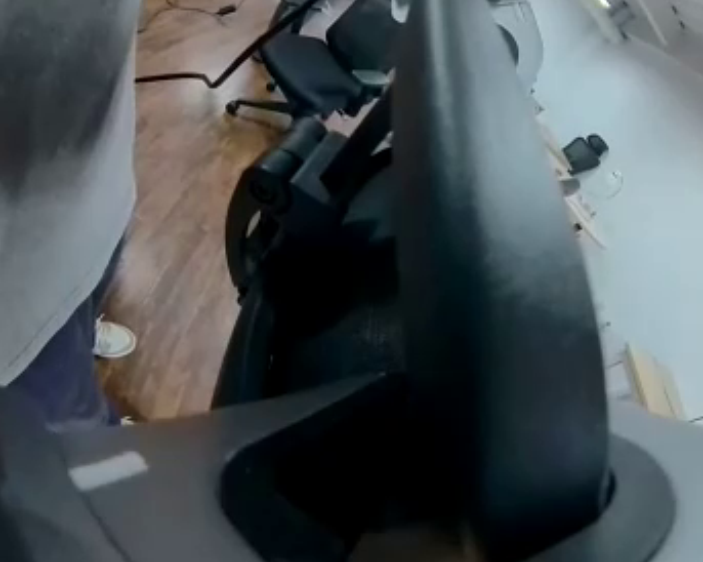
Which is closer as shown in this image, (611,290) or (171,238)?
(171,238)

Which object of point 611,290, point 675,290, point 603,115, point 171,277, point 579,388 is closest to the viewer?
point 579,388

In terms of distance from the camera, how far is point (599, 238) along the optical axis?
1826 mm

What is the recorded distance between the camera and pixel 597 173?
2534mm

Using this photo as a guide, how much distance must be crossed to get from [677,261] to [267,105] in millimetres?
3099

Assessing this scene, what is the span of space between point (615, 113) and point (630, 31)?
1615 millimetres

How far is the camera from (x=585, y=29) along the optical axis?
2.708 meters

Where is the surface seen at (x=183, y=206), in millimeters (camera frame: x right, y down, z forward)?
(-670, -267, 1207)

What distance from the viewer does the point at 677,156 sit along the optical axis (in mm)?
1668

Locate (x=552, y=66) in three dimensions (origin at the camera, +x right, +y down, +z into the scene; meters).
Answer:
(2.882, -3.261, 3.317)

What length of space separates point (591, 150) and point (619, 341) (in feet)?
7.186

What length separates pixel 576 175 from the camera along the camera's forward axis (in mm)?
2801

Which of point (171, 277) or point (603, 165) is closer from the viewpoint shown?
point (171, 277)

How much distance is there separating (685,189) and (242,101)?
3.408 m

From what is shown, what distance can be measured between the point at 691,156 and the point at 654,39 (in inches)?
80.38

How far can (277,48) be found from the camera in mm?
1202

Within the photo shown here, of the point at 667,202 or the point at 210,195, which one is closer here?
the point at 210,195

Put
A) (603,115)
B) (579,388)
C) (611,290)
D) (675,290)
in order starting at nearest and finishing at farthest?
(579,388), (675,290), (611,290), (603,115)

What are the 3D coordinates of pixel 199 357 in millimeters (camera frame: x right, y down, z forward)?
(-506, 258, 1059)

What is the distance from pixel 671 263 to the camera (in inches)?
64.23

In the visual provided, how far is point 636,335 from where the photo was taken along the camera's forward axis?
1796mm

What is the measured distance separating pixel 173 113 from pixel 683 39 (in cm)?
484.1

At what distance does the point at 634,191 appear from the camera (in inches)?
81.51
